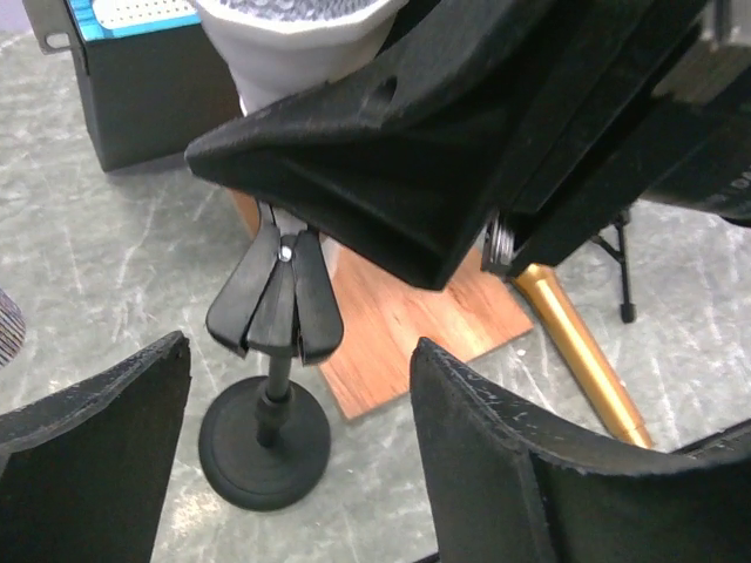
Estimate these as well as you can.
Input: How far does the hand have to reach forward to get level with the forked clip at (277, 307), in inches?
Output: 0.4 inches or so.
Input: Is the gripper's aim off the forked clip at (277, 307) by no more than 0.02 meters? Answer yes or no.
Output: yes
